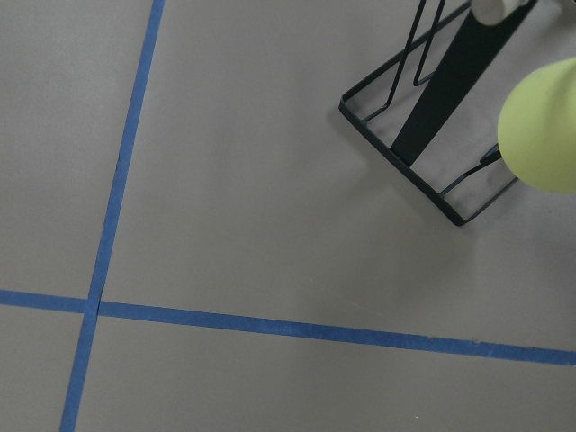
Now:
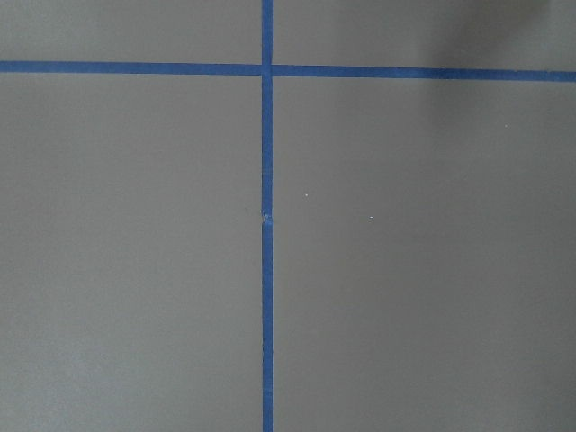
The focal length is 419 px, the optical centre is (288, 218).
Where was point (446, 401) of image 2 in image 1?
out of view
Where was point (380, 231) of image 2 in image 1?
out of view
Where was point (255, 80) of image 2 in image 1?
[74, 319]
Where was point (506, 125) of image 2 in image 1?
[417, 415]
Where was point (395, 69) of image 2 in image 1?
[262, 321]
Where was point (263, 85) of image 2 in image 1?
[83, 326]
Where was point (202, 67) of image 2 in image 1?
[11, 296]
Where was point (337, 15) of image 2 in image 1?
[195, 247]
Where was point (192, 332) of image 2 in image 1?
out of view
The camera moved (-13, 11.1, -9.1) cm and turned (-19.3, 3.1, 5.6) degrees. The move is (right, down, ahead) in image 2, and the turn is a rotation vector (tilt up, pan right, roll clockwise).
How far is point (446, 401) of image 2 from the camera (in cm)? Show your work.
Match in image 1: out of view, so can't triangulate
Estimated depth: about 41.8 cm
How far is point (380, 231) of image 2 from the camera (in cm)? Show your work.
Match in image 1: out of view, so can't triangulate
Estimated depth: about 39.9 cm
